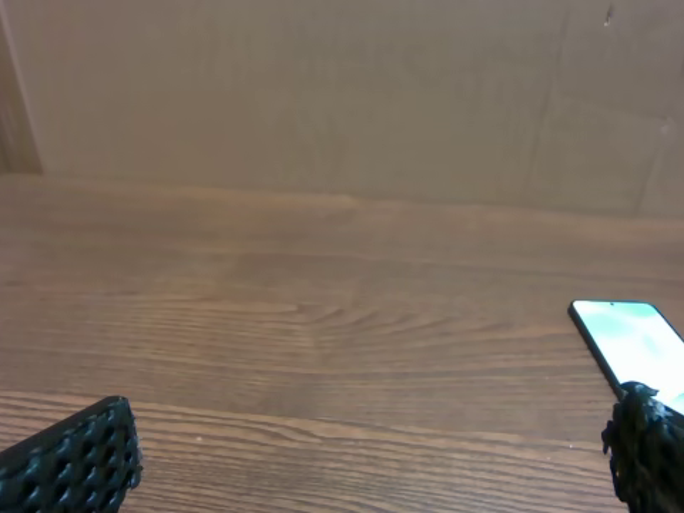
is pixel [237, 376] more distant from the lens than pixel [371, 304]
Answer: Nope
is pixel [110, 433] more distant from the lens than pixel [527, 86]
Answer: Nope
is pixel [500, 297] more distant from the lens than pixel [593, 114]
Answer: Nope
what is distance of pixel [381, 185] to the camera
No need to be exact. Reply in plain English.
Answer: Depth: 0.61 metres.
